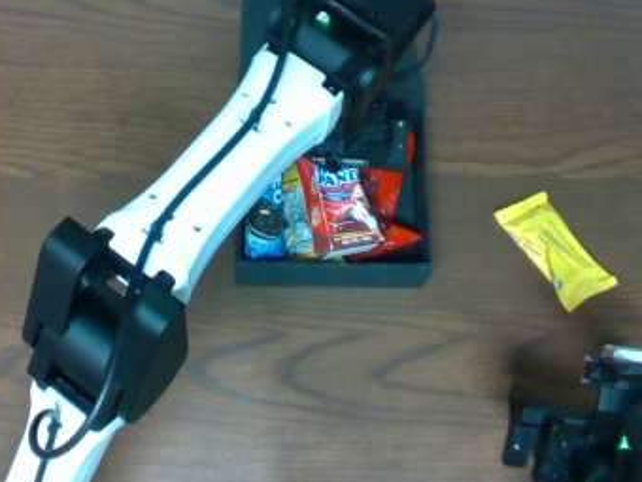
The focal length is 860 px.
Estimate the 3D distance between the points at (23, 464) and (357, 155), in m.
0.37
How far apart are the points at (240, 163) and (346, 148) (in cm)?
23.3
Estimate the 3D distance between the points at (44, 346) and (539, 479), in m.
0.43
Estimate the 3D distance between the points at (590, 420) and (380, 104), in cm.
31.4
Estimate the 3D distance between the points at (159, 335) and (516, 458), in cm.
40.4
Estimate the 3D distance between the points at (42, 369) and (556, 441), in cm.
41.6
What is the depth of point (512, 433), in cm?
72.8
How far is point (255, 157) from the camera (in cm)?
53.4
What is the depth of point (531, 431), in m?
0.72
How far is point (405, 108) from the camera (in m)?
0.77
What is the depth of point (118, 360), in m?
0.51
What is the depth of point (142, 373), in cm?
50.6
